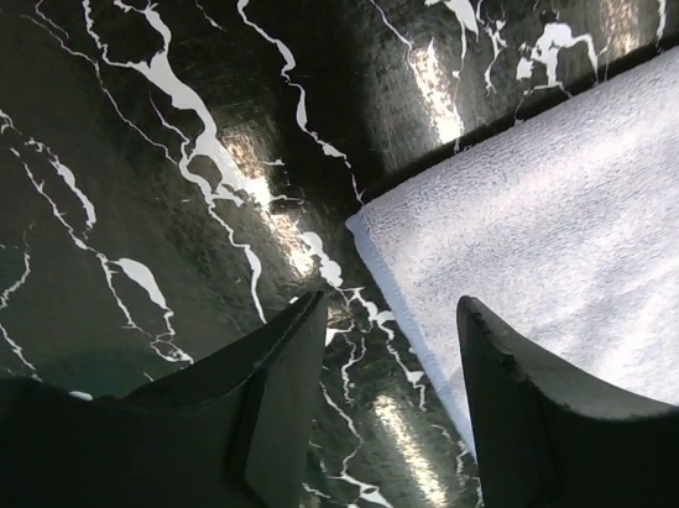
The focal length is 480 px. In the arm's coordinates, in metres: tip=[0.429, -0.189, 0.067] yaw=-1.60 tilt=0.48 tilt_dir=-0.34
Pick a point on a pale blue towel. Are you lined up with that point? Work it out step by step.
Pale blue towel: pixel (594, 214)
Going straight down, the gripper lands at: (373, 241)
Offset right in the picture ≈ 0.091 m
Offset up in the picture ≈ 0.011 m
Picture right, in the arm's axes = (cos(yaw), sin(yaw)) = (cos(-1.60), sin(-1.60)) = (-0.029, -1.000)
Picture up, in the arm's axes = (-sin(yaw), cos(yaw)) = (1.000, -0.029)
Move = offset right * picture right + offset up * picture up = 0.091 * (-0.029, -1.000) + 0.011 * (1.000, -0.029) = (0.008, -0.091) m
Goal = tip + move = (0.429, -0.189) + (0.008, -0.091) = (0.437, -0.280) m
Length of the move = sqrt(0.008^2 + (-0.091)^2) = 0.091 m
Lined up (within 0.02 m)? 0.091 >= 0.02, so no
